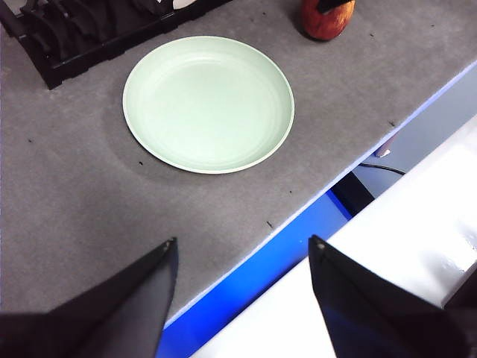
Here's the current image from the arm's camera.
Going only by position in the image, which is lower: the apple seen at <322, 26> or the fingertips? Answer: In the image, the fingertips appear lower than the apple seen at <322, 26>.
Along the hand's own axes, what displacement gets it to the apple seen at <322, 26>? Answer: Using the gripper's own axes, the move from the fingertips to the apple seen at <322, 26> is 106 millimetres to the right, 105 millimetres up and 391 millimetres forward.
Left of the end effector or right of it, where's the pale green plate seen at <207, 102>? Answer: To center on the pale green plate, the arm must translate left.
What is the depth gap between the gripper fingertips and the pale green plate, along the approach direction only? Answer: Only counting the approach direction, the pale green plate is forward of the fingertip plane by 312 millimetres.
